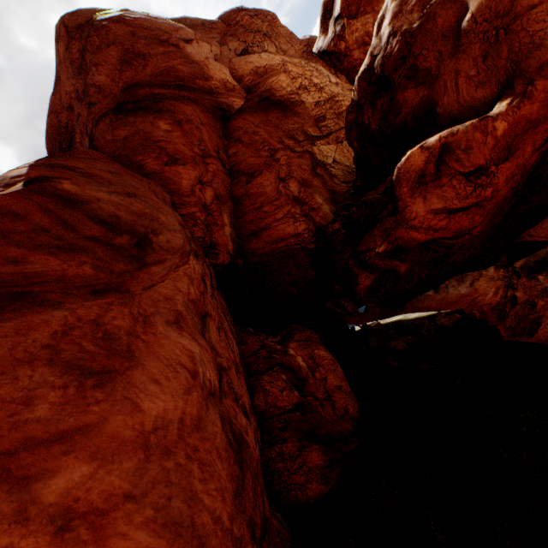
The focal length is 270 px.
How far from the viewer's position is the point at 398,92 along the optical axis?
36.5 feet

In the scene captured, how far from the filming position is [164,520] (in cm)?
570

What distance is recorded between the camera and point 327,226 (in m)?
16.7

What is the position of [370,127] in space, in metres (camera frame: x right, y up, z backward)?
(4.78, 7.28, -13.59)

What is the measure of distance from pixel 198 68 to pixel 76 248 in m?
14.8

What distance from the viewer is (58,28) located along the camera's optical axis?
2094 cm

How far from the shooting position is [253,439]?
32.7ft

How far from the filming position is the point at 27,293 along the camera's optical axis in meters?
7.12

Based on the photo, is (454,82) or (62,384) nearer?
(62,384)

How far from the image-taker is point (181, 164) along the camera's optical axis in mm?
14531

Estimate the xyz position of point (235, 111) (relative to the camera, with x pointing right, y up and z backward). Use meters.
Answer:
(-2.44, 10.16, -17.16)

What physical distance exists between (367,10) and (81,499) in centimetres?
3158

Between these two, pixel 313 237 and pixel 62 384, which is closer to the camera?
pixel 62 384

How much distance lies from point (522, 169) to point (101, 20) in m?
25.3

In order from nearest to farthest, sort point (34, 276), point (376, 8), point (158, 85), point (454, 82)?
point (34, 276), point (454, 82), point (158, 85), point (376, 8)

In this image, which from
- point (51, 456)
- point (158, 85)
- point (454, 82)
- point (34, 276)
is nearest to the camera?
point (51, 456)

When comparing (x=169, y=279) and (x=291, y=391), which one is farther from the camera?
(x=291, y=391)

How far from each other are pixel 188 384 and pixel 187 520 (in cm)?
292

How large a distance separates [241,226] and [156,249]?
25.0 feet

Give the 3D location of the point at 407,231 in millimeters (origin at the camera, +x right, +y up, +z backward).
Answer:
(4928, 1569, -10141)

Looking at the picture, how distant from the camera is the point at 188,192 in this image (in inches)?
577

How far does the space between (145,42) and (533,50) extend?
19.2 metres

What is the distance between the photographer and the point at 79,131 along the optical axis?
59.2 feet
